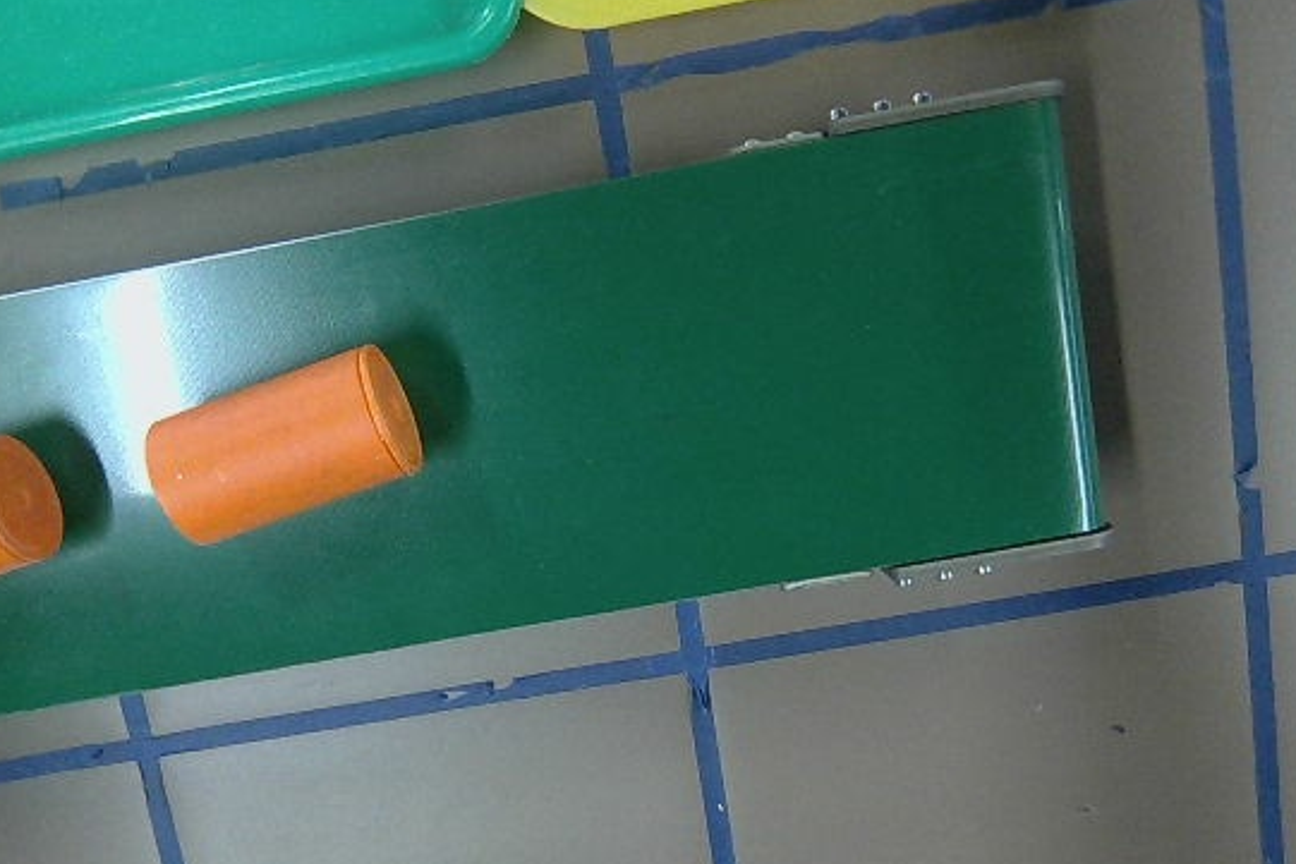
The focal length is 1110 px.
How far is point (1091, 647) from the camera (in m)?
0.474
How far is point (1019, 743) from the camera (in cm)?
48.1
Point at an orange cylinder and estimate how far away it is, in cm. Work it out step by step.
Position in the image: (274, 451)
Endpoints: (157, 490), (408, 403)
Span in the image = √((408 - 157)² + (490 - 403)²) = 266 px
Physical span ≈ 8.8 cm
Distance = focal length · physical span / span in the image = 1110 · 8.8 / 266 = 36.7 cm
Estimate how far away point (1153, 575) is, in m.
0.468
